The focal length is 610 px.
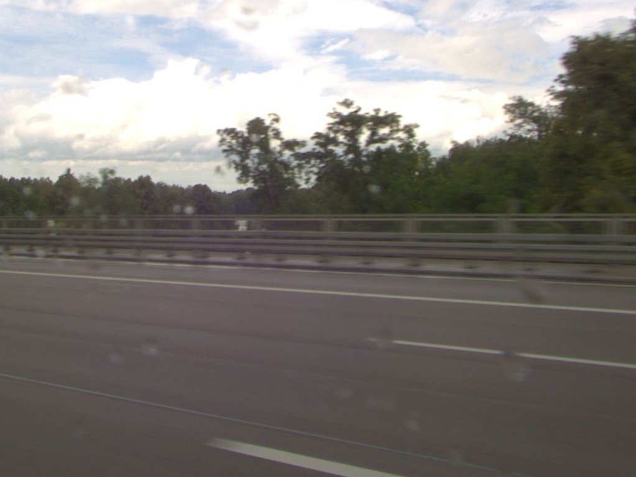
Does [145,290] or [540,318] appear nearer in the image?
[540,318]

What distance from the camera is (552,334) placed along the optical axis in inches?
320

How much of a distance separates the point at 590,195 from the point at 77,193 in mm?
29617

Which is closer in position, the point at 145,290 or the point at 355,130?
the point at 145,290

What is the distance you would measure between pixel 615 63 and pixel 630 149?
6560mm

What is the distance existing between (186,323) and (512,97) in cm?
5674

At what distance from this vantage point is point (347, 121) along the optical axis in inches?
1860

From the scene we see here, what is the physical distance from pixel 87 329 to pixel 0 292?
456 centimetres

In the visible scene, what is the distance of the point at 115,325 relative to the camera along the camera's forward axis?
25.7ft

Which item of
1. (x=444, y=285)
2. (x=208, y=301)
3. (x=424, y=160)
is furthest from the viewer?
(x=424, y=160)

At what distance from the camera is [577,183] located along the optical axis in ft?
127

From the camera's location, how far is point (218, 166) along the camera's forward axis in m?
45.4

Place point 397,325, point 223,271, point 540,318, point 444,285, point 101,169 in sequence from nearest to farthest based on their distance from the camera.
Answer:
point 397,325 < point 540,318 < point 444,285 < point 223,271 < point 101,169

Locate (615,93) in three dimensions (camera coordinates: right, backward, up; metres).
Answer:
(14.79, -33.34, 7.10)

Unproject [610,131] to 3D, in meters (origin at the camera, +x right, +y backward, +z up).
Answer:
(14.44, -33.18, 5.26)

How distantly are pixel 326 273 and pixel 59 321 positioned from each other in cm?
824

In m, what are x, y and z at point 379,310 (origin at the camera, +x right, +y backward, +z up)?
(0.91, -9.77, -1.07)

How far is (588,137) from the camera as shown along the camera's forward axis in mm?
37487

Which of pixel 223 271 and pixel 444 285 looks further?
pixel 223 271

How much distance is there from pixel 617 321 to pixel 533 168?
1436 inches

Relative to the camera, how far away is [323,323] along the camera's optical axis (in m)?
8.45

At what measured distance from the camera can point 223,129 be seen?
142ft

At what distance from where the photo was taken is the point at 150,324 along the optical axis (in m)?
8.07
